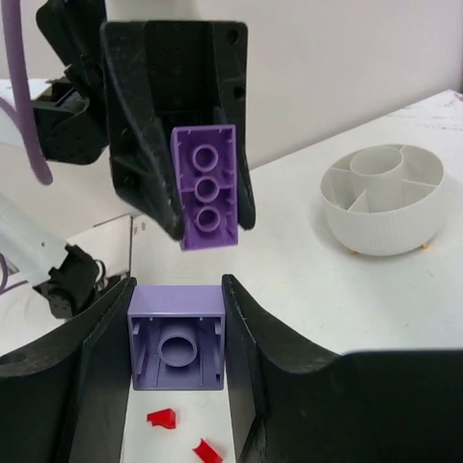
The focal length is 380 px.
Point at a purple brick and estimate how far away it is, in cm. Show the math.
Pixel: (204, 149)
Opposite edges: (202, 125), (207, 247)
Size in pixels = √((207 − 202)² + (247 − 125)²) = 122 px
Physical size ≈ 6.2 cm
Depth = focal length × physical size / size in pixels = 380 × 6.2 / 122 = 19.3 cm
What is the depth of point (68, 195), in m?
0.82
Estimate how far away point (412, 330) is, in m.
0.43
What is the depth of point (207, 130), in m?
0.19
